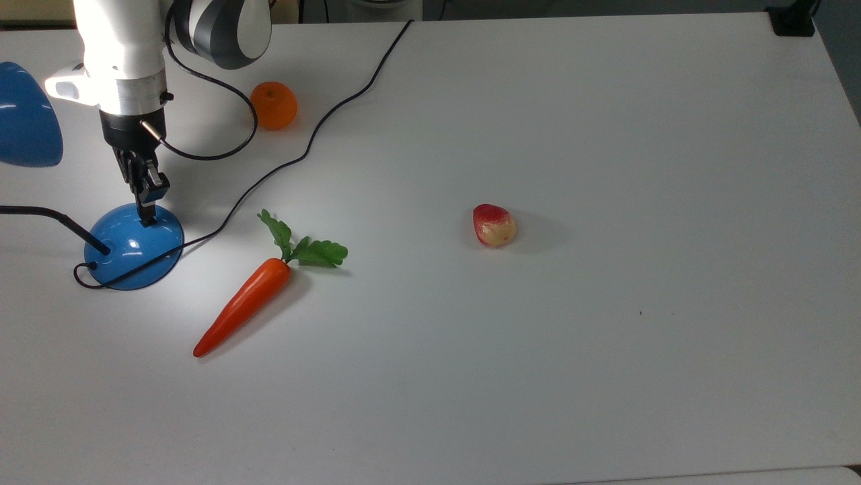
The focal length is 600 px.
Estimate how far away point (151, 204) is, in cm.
84.4
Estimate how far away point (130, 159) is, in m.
0.782
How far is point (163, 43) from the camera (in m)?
0.740
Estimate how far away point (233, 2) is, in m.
0.685
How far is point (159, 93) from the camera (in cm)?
72.7
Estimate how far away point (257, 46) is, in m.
0.728
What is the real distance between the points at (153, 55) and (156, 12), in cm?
4.9
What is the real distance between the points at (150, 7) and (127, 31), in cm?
3.7
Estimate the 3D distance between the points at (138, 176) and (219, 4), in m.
0.259
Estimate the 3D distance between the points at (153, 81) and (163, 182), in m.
0.135
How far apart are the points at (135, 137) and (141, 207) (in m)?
0.134
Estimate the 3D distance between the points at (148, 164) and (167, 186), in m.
0.036
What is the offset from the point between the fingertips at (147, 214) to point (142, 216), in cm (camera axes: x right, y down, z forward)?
-0.2, 0.3, -1.1
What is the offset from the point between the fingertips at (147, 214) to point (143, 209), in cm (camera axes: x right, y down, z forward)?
0.3, -0.7, -1.9
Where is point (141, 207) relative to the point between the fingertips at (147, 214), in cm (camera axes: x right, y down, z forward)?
0.1, -0.9, -2.1
